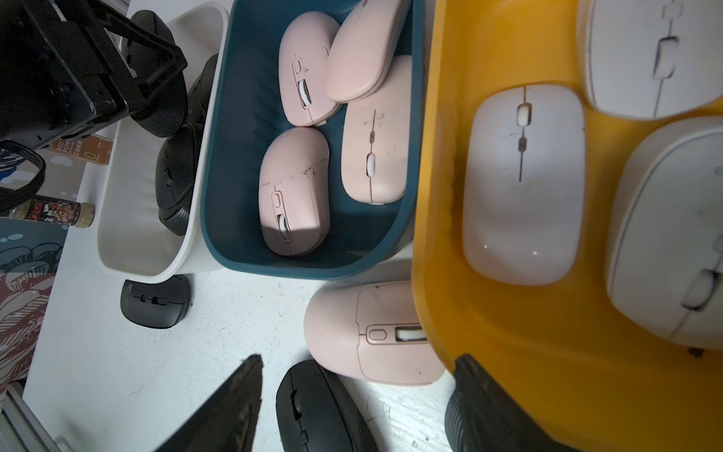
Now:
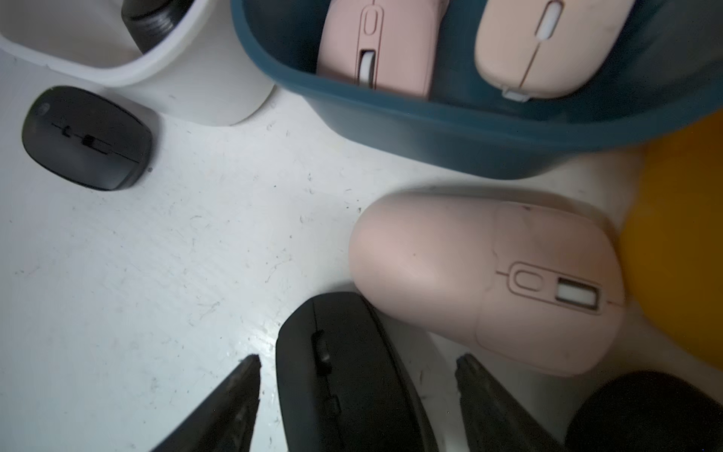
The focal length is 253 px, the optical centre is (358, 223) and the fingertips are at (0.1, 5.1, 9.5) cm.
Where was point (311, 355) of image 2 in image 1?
[291, 408]
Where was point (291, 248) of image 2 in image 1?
[278, 335]
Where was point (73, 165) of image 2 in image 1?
[149, 316]
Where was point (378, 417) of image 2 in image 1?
[328, 438]
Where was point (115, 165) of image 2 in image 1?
[171, 309]
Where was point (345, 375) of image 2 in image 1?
[309, 416]
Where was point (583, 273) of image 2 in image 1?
[412, 320]
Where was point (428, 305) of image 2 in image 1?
[337, 361]
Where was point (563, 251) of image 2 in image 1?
[399, 309]
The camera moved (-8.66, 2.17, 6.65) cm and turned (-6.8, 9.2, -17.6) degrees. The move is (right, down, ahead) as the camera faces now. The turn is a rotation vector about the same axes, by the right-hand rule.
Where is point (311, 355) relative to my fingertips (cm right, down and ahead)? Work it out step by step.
In image 1: (291, 408)
Lens distortion: small
Corrected for the turn = (291, 408) rotated by (6.8, -9.2, 17.6) degrees = (203, 343)
Parallax in x = 203 - 311 = -108 px
Pixels from centre = 203 - 358 = -155 px
Depth = (focal length * move right - pixels from centre * move ahead) / parallax = (253 * (-8.66) - (-155) * 6.65) / (-108) = (-2190.98 - (-1030.75)) / (-108) = -1160.23 / (-108) = 10.7 cm
Right of the camera ≈ -2.0 cm
Down from the camera ≈ 5.2 cm
From the fingertips = (right, down, depth) - fingertips = (-2.0, 5.2, 10.7) - (0.1, 5.1, 9.5) = (-2.1, 0.1, 1.2) cm
Between the fingers? maybe
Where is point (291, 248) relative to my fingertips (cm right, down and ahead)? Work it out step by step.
In image 1: (278, 335)
Lens distortion: small
Corrected for the turn = (278, 335) rotated by (6.8, -9.2, 17.6) degrees = (208, 272)
Parallax in x = 208 - 291 = -83 px
Pixels from centre = 208 - 358 = -150 px
Depth = (focal length * move right - pixels from centre * move ahead) / parallax = (253 * (-8.66) - (-150) * 6.65) / (-83) = (-2190.98 - (-997.5)) / (-83) = -1193.48 / (-83) = 14.4 cm
Right of the camera = (x - centre x) * depth / focal length = (291 - 358) * 14.4 / 253 = -3.8 cm
Down from the camera = (y - centre y) * depth / focal length = (248 - 223) * 14.4 / 253 = 1.4 cm
From the fingertips = (right, down, depth) - fingertips = (-3.8, 1.4, 14.4) - (0.1, 5.1, 9.5) = (-3.9, -3.7, 4.9) cm
Between the fingers? no
